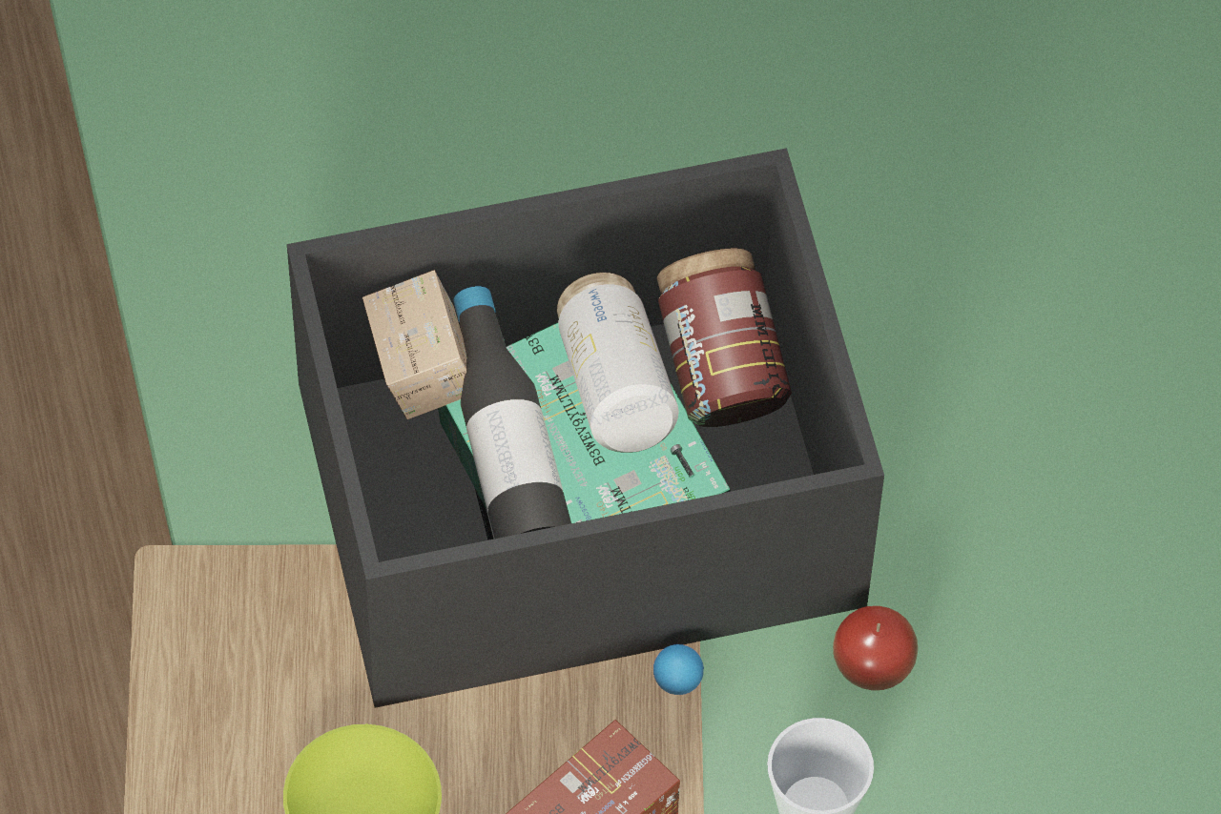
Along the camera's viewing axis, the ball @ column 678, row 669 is 12.4 feet out.
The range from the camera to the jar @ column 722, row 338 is 12.3 feet.
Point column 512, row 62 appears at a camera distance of 13.5 feet.
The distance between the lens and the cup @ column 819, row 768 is 12.4 feet.
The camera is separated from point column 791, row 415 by 13.0 feet.
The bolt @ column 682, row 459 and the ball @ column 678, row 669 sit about 0.5 feet from each other.
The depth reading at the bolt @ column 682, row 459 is 12.4 feet.
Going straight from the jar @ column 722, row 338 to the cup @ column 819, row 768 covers 1.1 feet.
